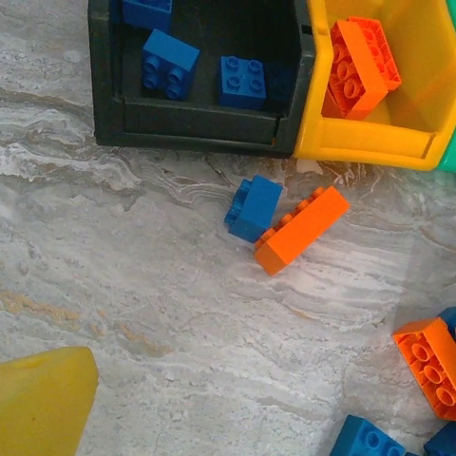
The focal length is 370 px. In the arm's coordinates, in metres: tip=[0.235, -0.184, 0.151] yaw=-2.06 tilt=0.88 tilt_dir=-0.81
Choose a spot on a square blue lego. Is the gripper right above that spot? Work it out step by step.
Square blue lego: at (249, 216)
Spot straight below the gripper: (197, 373)
Gap right in the image ≈ 0.019 m
Gap up in the image ≈ 0.088 m
Image right, in the arm's axes = (cos(yaw), sin(yaw)) = (cos(-2.06), sin(-2.06)) = (-0.470, -0.883)
Image up, in the arm's axes = (-sin(yaw), cos(yaw)) = (0.883, -0.470)
Move = gap right * image right + gap up * image up = 0.019 * (-0.470, -0.883) + 0.088 * (0.883, -0.470) = (0.069, -0.058) m
Target = tip + move = (0.235, -0.184) + (0.069, -0.058) = (0.304, -0.242) m
Length of the move = sqrt(0.069^2 + (-0.058)^2) = 0.090 m
Lined up (within 0.02 m)? 0.090 >= 0.02, so no
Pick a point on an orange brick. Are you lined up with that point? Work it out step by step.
Orange brick: at (283, 242)
Spot straight below the gripper: (197, 373)
Gap right in the image ≈ 0.040 m
Gap up in the image ≈ 0.073 m
Image right, in the arm's axes = (cos(yaw), sin(yaw)) = (cos(-2.06), sin(-2.06)) = (-0.470, -0.883)
Image up, in the arm's axes = (-sin(yaw), cos(yaw)) = (0.883, -0.470)
Move = gap right * image right + gap up * image up = 0.040 * (-0.470, -0.883) + 0.073 * (0.883, -0.470) = (0.046, -0.070) m
Target = tip + move = (0.235, -0.184) + (0.046, -0.070) = (0.281, -0.254) m
Length of the move = sqrt(0.046^2 + (-0.070)^2) = 0.084 m
Lined up (within 0.02 m)? 0.084 >= 0.02, so no
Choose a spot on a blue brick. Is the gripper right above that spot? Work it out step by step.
Blue brick: at (169, 59)
Spot straight below the gripper: (197, 373)
Gap right in the image ≈ -0.038 m
Gap up in the image ≈ 0.185 m
Image right, in the arm's axes = (cos(yaw), sin(yaw)) = (cos(-2.06), sin(-2.06)) = (-0.470, -0.883)
Image up, in the arm's axes = (-sin(yaw), cos(yaw)) = (0.883, -0.470)
Move = gap right * image right + gap up * image up = -0.038 * (-0.470, -0.883) + 0.185 * (0.883, -0.470) = (0.181, -0.053) m
Target = tip + move = (0.235, -0.184) + (0.181, -0.053) = (0.416, -0.237) m
Length of the move = sqrt(0.181^2 + (-0.053)^2) = 0.189 m
Lined up (within 0.02 m)? 0.189 >= 0.02, so no
